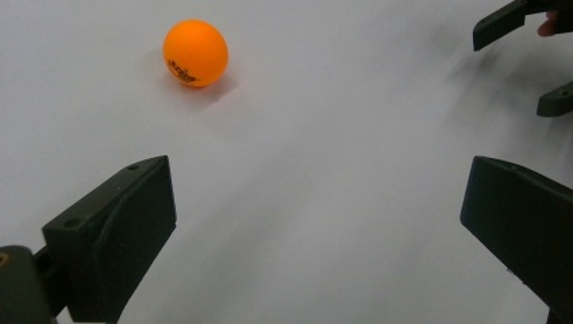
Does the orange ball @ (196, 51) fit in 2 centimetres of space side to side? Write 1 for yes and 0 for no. 0
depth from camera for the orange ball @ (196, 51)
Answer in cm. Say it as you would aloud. seventeen centimetres
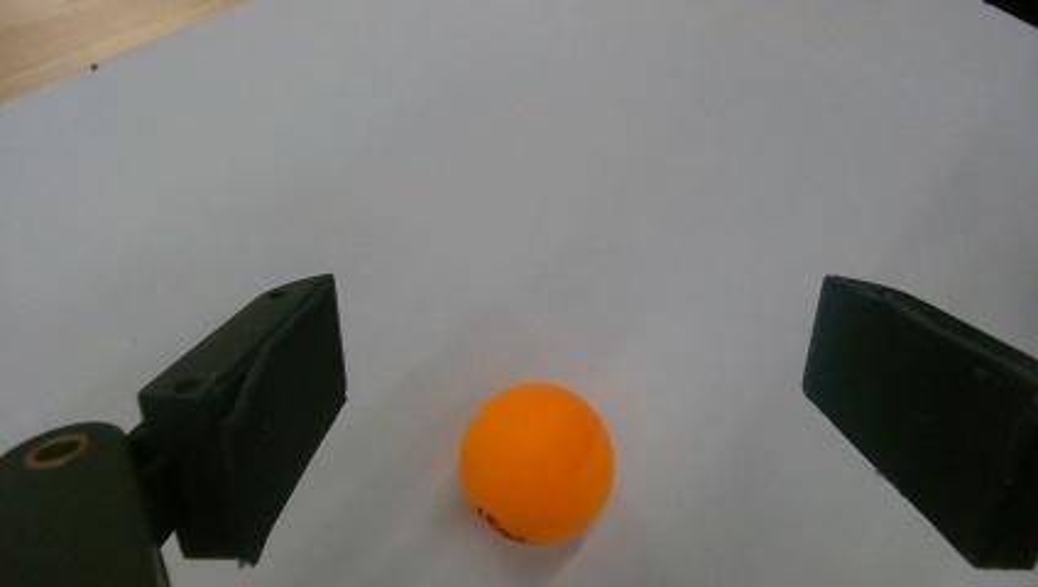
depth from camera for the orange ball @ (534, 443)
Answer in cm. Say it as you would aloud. thirteen centimetres
